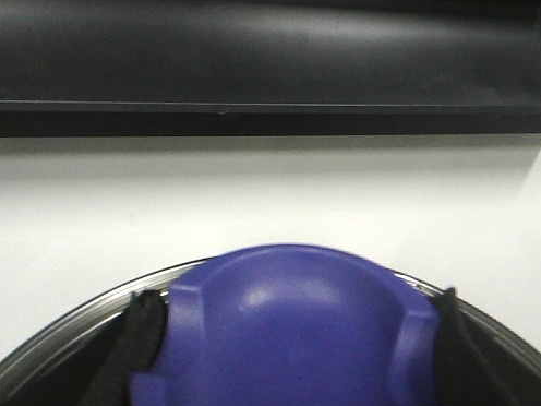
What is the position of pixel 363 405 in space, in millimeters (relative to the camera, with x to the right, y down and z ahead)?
(18, 39, 106)

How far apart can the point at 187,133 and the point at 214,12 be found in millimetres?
90

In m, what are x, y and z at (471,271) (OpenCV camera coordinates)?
(0.191, 0.065, 0.507)

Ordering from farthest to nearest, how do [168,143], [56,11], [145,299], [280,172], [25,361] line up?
[280,172], [168,143], [56,11], [25,361], [145,299]

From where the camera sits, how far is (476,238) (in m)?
0.498

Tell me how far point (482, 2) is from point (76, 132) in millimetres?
321

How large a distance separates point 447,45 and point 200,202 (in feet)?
0.753

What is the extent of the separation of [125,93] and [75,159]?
8.2cm

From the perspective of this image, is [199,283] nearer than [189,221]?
Yes

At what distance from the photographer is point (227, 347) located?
11.2 centimetres

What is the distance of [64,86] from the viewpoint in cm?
33.8

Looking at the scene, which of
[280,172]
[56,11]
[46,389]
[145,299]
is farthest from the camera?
[280,172]

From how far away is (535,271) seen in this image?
0.523 m

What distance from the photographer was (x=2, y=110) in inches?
12.38

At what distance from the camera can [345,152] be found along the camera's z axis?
1.465 feet

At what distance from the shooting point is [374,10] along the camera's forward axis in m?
0.398

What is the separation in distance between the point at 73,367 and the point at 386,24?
0.373 meters

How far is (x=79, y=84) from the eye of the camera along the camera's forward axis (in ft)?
1.118

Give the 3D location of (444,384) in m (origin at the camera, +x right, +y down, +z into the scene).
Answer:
(0.031, 0.033, 0.098)

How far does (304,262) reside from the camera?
0.411 ft

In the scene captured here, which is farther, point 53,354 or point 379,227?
point 379,227

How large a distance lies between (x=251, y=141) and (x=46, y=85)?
15.3 cm

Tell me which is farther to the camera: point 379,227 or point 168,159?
point 379,227
